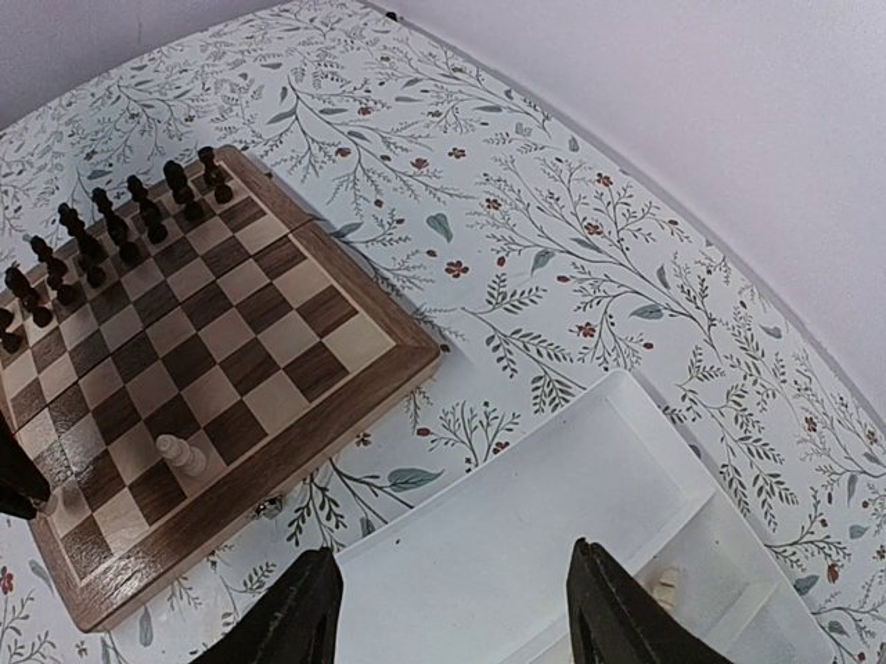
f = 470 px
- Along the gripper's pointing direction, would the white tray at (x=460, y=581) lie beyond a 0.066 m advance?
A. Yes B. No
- A.
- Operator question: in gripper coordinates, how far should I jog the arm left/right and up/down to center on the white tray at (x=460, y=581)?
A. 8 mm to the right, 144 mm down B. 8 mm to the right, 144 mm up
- A.
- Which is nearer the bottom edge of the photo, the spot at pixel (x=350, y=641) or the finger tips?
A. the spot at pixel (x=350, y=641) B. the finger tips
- A.
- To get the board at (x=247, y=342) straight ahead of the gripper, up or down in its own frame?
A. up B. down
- B.
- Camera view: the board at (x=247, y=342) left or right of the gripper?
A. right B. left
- B.
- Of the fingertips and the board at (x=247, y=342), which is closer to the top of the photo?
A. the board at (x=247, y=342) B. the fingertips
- A.
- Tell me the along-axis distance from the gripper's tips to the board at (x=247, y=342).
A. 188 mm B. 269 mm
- A.
